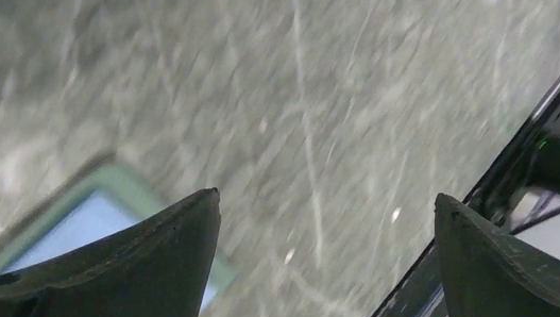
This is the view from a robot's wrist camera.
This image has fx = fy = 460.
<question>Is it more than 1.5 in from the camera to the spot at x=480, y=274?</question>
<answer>yep</answer>
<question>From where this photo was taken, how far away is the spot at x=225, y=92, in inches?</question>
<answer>Around 9.1 in.</answer>
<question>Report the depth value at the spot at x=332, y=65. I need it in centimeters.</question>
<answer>Somewhere near 26.6 cm.</answer>
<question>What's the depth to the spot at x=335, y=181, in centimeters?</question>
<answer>Estimated at 30.3 cm.</answer>
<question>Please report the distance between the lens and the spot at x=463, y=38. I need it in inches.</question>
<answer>About 13.3 in.</answer>
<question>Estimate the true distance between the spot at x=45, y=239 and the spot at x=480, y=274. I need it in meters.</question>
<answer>Around 0.173 m, point to point.</answer>
